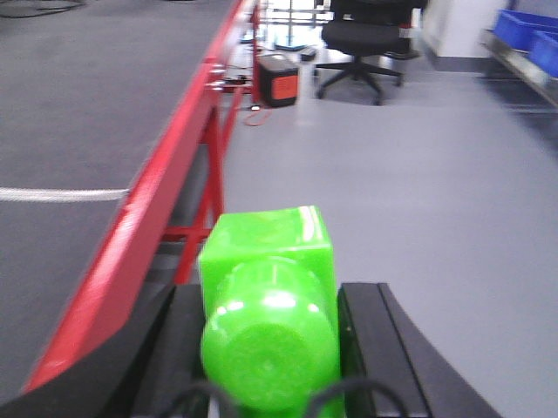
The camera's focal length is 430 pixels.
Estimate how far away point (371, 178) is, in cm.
214.6
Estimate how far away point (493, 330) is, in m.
1.409
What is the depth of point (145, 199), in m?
0.673
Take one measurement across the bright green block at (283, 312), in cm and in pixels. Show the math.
Actual size ≈ 2.9 cm
Edges: (207, 316), (335, 310)
Size in pixels = √((335 - 207)² + (316 - 310)²) = 128 px
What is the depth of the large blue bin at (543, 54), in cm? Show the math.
Actual size ≈ 21.3 cm
Edges: (543, 32), (543, 69)
Size in pixels = 69 - 32 = 37 px
Distance from the camera = focal length × actual size / size in pixels = 430 × 21.3 / 37 = 247.5 cm
